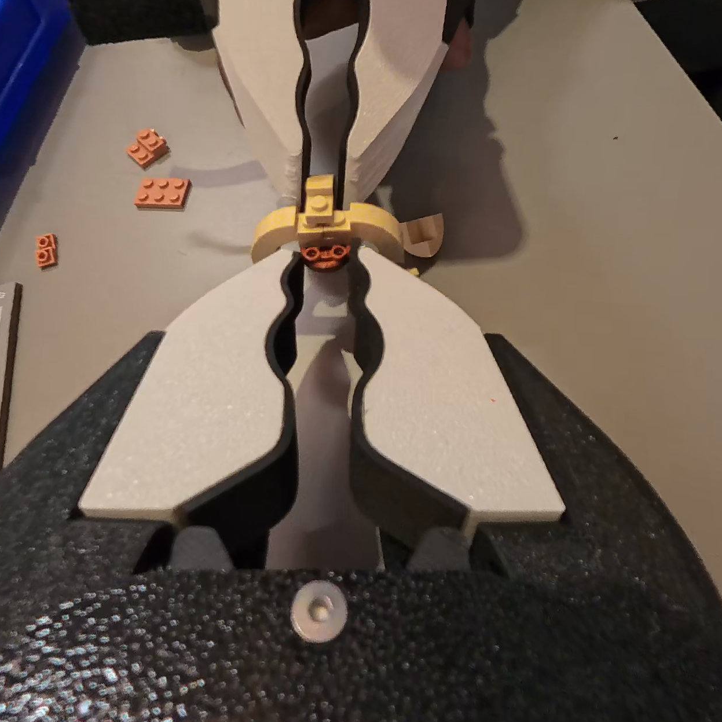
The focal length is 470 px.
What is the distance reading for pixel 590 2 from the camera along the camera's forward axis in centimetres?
23.9

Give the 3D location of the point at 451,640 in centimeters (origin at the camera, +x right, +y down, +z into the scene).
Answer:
(0.9, 2.7, 5.3)

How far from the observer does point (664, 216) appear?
193 mm

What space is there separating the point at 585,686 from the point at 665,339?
15.8cm

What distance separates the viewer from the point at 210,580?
0.06 m

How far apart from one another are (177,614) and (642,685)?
46mm

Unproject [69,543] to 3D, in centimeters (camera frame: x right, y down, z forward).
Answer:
(-3.7, 2.2, 6.0)

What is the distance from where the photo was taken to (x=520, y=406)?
0.08 meters

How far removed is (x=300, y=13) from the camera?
11.8 cm

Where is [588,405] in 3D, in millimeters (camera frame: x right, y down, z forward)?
(77, 13, 170)

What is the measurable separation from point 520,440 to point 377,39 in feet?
0.36

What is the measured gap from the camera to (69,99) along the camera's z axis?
23.8 cm

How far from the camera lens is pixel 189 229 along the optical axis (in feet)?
0.67

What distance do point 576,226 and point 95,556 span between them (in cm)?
19.8

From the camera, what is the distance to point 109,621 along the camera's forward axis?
5.1 cm

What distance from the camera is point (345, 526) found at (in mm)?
161
